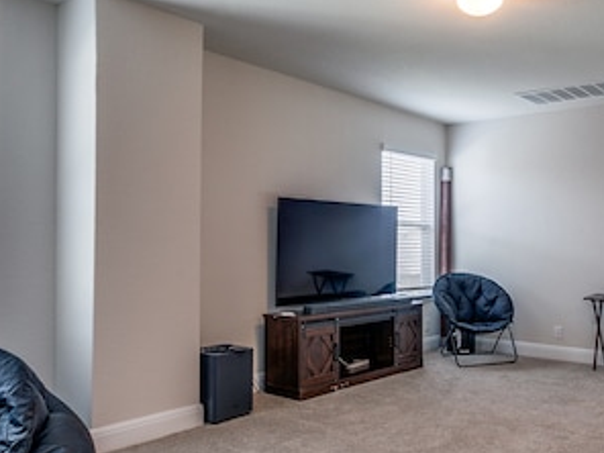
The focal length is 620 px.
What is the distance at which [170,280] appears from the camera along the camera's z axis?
12.6 ft

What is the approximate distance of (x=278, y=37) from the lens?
413cm

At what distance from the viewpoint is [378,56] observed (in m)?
4.38

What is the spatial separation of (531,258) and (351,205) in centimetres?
200

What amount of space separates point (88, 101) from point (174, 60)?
1.92 ft

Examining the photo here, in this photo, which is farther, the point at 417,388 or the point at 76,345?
the point at 417,388

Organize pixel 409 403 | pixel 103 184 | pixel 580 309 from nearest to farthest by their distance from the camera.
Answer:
1. pixel 103 184
2. pixel 409 403
3. pixel 580 309

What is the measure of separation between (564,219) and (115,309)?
13.4 ft

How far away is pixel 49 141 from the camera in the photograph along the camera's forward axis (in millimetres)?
3777

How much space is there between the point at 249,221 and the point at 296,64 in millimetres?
1233

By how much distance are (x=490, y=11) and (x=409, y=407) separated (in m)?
2.57

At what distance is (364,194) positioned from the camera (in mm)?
5656

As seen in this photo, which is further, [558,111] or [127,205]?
[558,111]

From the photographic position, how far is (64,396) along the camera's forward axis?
3.70 meters

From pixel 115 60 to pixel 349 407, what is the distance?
102 inches

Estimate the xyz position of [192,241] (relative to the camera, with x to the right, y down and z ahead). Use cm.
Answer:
(-64, 9, 396)

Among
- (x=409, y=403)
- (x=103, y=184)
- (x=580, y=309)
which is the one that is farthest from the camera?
(x=580, y=309)

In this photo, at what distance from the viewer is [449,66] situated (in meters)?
4.51

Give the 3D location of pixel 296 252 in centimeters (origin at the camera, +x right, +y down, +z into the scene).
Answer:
(-1, 20, 486)

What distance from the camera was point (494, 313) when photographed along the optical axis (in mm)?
5628

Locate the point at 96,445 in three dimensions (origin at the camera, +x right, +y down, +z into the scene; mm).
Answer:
(-1055, 1166, 3506)

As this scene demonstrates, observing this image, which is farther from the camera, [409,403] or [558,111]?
[558,111]

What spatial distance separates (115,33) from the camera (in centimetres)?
362
